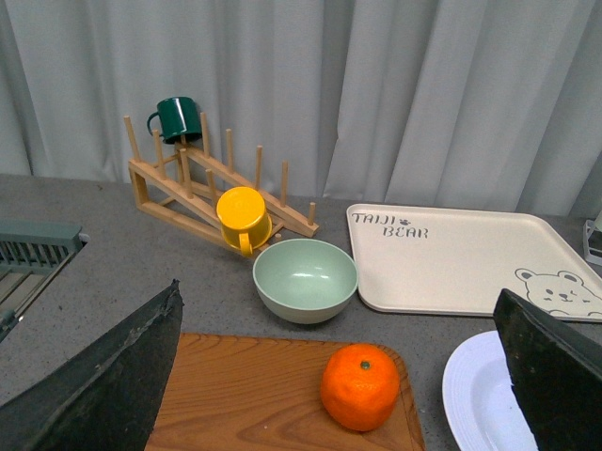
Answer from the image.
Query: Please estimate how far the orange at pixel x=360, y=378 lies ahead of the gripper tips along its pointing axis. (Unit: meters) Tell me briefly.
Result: 0.143m from the fingertips.
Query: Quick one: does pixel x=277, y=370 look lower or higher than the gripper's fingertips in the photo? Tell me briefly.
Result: In the photo, pixel x=277, y=370 appears lower than the gripper's fingertips.
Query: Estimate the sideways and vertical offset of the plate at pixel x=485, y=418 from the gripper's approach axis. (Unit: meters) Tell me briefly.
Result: Go 0.180m right and 0.291m down.
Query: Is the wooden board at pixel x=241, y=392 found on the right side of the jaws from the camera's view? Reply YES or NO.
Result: NO.
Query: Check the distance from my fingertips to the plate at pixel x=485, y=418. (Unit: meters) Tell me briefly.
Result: Something like 0.376m.
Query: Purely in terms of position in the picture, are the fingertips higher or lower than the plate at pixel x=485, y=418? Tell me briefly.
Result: The fingertips are higher in the picture.
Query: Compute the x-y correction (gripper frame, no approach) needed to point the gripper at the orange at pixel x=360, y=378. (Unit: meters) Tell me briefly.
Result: Move the gripper 0.043m right and 0.212m down.
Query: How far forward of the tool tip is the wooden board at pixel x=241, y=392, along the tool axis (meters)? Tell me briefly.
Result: 0.171m ahead.
